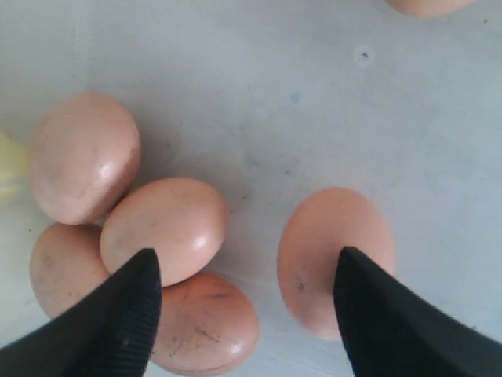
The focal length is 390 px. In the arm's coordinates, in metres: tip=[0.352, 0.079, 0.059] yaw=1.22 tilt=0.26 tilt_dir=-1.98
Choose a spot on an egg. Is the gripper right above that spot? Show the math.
Egg: at (337, 217)
Where the gripper would land: (281, 198)
Error right in the picture ≈ 0.025 m
Error up in the picture ≈ 0.013 m, after correcting for the viewing angle (in raw pixels, the point is below the landing spot)
Picture right, in the arm's axes = (cos(yaw), sin(yaw)) = (cos(1.22), sin(1.22)) = (0.344, 0.939)
Picture up, in the arm's axes = (-sin(yaw), cos(yaw)) = (-0.939, 0.344)
Move = error right * picture right + error up * picture up = 0.025 * (0.344, 0.939) + 0.013 * (-0.939, 0.344) = (-0.004, 0.028) m
New position = tip + move = (0.352, 0.079) + (-0.004, 0.028) = (0.348, 0.107) m
Distance to move = sqrt((-0.004)^2 + 0.028^2) = 0.028 m
Lined up (within 0.02 m)? 0.028 >= 0.02, so no
